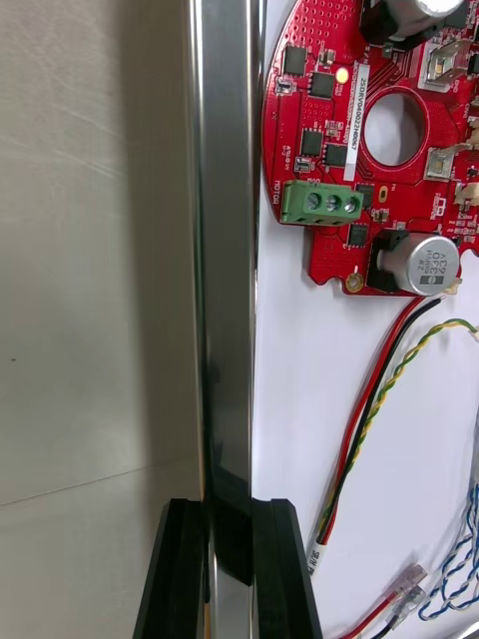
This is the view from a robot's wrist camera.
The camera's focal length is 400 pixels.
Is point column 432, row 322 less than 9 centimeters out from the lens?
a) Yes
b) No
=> b) No
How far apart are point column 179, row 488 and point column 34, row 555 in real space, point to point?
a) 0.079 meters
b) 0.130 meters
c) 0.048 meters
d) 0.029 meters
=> c) 0.048 meters
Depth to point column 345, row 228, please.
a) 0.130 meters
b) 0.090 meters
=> a) 0.130 meters
